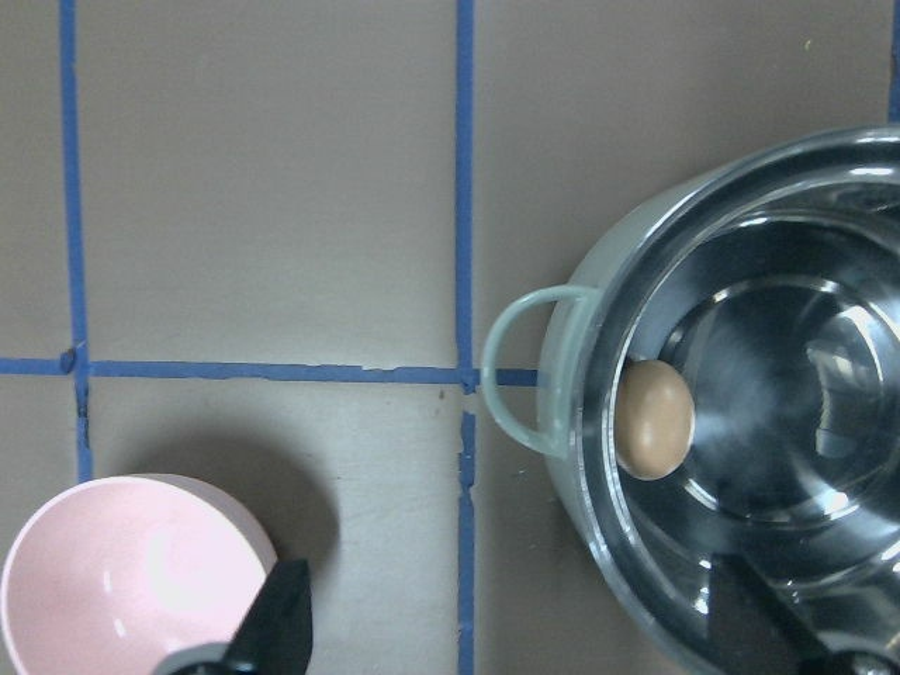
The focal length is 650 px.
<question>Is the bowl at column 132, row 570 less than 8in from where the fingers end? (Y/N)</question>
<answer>N</answer>
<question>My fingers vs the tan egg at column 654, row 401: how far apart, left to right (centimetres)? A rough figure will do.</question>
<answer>right by 8</answer>
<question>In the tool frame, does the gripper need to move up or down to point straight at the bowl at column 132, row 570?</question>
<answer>down</answer>
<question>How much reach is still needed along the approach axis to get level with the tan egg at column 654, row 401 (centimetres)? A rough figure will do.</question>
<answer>15</answer>
